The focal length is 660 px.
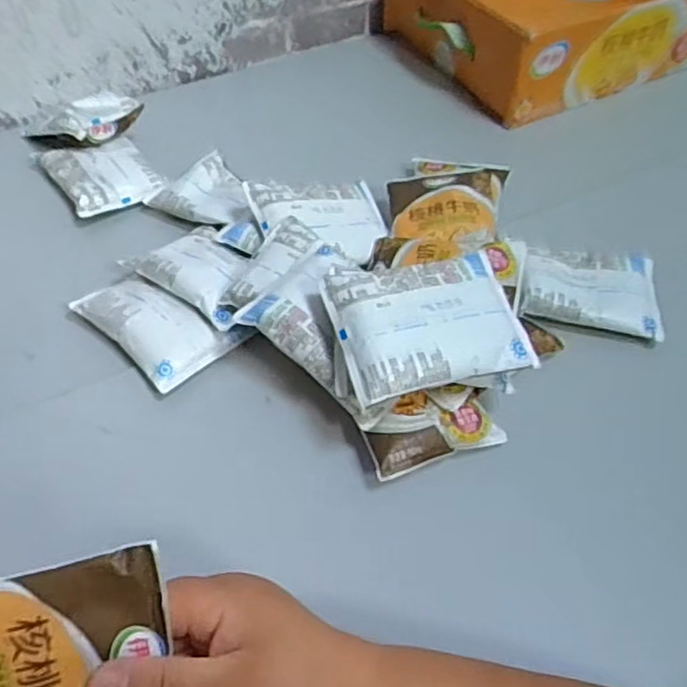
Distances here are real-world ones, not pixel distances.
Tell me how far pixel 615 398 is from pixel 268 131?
511mm

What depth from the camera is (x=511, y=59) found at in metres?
0.685

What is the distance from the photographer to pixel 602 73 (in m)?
0.743

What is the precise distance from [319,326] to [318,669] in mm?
234

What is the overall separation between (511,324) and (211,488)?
23.7cm

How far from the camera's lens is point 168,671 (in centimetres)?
27.7

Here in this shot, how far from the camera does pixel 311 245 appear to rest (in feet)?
1.711

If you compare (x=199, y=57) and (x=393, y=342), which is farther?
(x=199, y=57)

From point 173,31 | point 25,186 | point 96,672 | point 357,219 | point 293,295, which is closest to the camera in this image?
point 96,672

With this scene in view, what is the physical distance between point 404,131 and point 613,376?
1.368 ft

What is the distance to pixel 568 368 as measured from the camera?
483 mm

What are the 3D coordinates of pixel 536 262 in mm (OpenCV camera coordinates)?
(163, -68, 559)

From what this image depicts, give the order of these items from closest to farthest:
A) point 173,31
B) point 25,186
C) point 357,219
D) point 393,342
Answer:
point 393,342, point 357,219, point 25,186, point 173,31

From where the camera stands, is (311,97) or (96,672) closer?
(96,672)

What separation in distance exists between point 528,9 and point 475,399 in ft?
1.515

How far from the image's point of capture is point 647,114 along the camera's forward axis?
35.63 inches

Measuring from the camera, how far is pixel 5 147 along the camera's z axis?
0.714 metres

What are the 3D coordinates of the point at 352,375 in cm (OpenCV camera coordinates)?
(0.6, 2.1, 42.8)

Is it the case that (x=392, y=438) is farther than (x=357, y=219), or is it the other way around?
(x=357, y=219)

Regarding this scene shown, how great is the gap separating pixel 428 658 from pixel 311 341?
216mm

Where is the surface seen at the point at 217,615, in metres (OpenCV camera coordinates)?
(-0.057, 0.123, 0.299)

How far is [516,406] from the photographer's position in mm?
481

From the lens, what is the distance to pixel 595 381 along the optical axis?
17.58 inches
